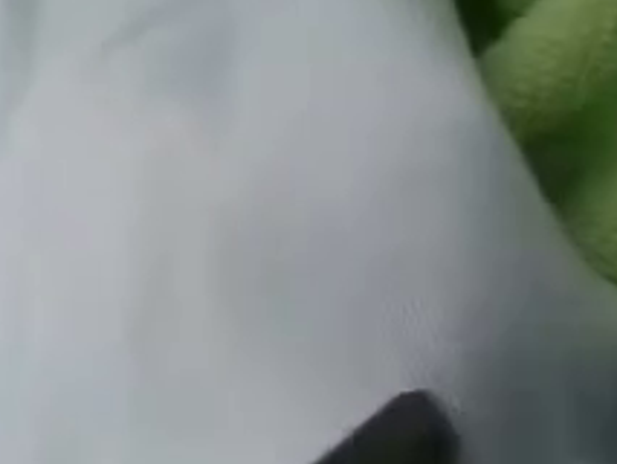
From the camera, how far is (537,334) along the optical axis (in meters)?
0.109

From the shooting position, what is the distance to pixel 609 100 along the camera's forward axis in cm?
10.9

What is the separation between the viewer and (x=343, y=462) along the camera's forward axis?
8.4 centimetres

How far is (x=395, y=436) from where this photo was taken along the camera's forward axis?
8.9 centimetres

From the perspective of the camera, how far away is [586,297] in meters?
0.107

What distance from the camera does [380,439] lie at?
0.089 meters

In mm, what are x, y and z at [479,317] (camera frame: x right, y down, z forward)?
(21, 11, 114)

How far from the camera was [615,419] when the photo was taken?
104 millimetres

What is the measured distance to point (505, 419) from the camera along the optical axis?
0.363ft

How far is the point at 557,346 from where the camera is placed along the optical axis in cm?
10.8
